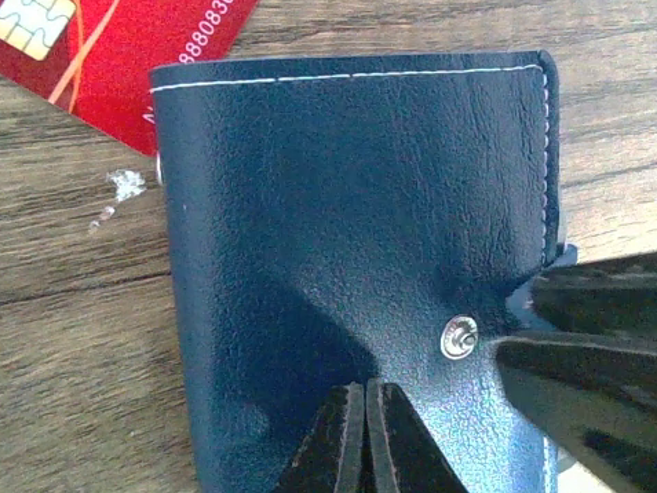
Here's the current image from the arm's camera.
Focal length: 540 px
Prompt: I'd like to know which is nearer the camera: pixel (493,22) or the card holder seen at (357,229).
Response: Pretty sure it's the card holder seen at (357,229).

Prompt: Camera distance of the snap seen at (460,335)?
Response: I'd say 4.0 inches.

Prompt: How far away does pixel (11,287) sit from the point where this was shot?
Response: Approximately 3.5 inches.

Prompt: how far away is the counter seen at (40,339) from pixel (39,64)
Response: About 1.8 inches.

Prompt: Range to the counter seen at (40,339)?
Response: About 3.6 inches.

